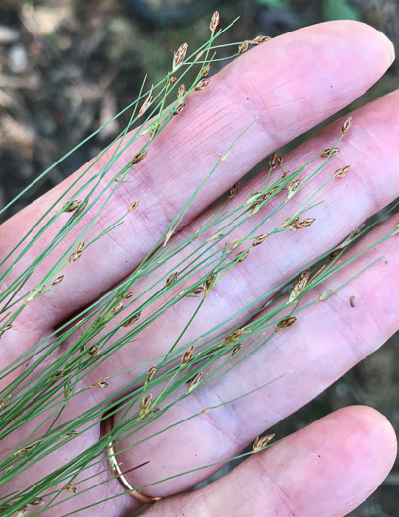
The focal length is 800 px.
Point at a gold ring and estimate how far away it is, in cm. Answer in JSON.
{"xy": [119, 470], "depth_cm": 16.3}
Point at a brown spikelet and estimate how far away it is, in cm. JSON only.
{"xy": [299, 286], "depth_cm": 14.6}
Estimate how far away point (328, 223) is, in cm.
16.3
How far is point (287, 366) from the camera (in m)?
0.16
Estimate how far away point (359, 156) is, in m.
0.16
